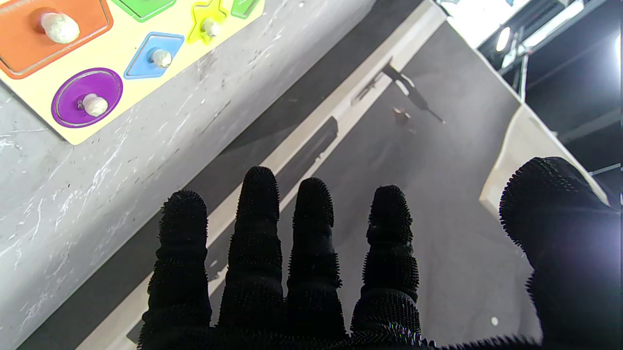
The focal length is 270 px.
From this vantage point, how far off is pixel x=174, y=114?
297 millimetres
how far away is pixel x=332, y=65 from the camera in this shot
716 millimetres
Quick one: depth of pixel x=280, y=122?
613 millimetres
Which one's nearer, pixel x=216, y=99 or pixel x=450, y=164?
Pixel x=216, y=99
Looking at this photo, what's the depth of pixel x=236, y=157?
554 millimetres
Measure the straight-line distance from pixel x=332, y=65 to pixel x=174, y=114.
524 millimetres
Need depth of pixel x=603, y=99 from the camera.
2853 millimetres
